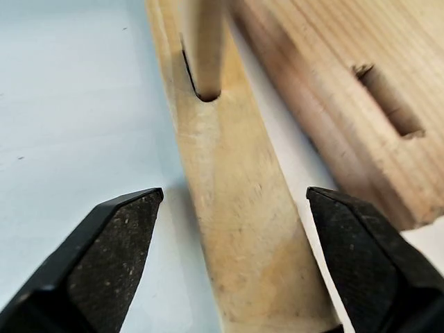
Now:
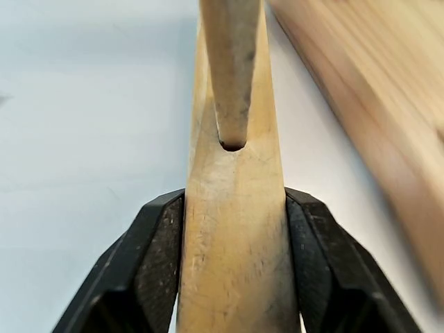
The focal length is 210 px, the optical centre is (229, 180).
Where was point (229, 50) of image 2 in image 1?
moved
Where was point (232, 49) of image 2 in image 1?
moved
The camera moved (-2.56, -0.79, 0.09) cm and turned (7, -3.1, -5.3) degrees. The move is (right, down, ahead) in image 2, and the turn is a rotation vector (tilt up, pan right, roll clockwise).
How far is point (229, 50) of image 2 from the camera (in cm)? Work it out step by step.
Same point in image 1: it moved, so can't triangulate
Estimated depth ≈ 5.2 cm
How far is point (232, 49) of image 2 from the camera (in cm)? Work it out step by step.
Same point in image 1: it moved, so can't triangulate
Estimated depth ≈ 5.1 cm
